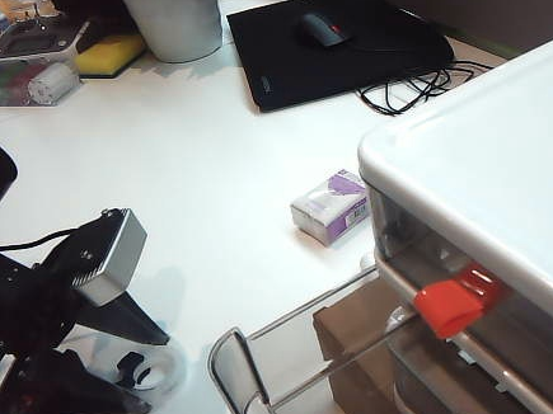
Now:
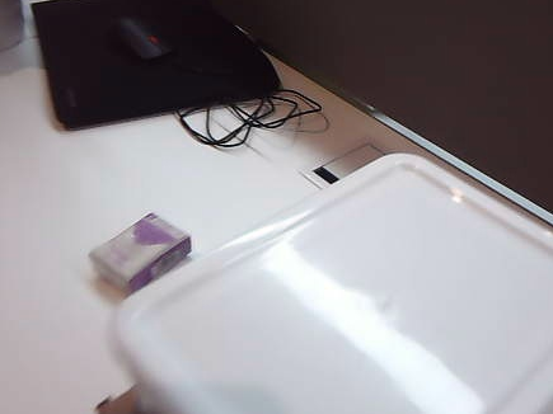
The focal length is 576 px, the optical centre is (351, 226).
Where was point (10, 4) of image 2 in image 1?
[211, 13]
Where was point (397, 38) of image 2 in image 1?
out of view
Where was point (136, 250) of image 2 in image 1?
[331, 200]
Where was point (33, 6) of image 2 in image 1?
[228, 18]
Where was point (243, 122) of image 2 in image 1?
[420, 93]
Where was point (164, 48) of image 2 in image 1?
[345, 35]
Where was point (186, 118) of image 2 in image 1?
[367, 94]
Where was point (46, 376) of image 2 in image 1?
[259, 309]
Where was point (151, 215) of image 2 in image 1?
[343, 171]
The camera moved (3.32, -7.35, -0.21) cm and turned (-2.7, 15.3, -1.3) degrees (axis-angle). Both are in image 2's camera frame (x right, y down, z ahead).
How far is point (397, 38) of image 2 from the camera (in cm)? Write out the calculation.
Match in image 1: out of view, so can't triangulate
Depth by eye: about 64.0 cm
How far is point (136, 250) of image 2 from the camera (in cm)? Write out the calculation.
Match in image 1: (331, 200)
Lens distortion: small
Without the rotation = (331, 200) rotated by (2.7, -15.3, 1.3) degrees = (172, 168)
Parallax in y = 168 - 250 = -82 px
Pixels from centre = 168 - 226 = -58 px
Depth = (focal length * move down - pixels from centre * move ahead) / parallax = (576 * (-7.35) - (-58) * (-0.21)) / (-82) = (-4233.6 - 12.18) / (-82) = -4245.78 / (-82) = 51.8 cm
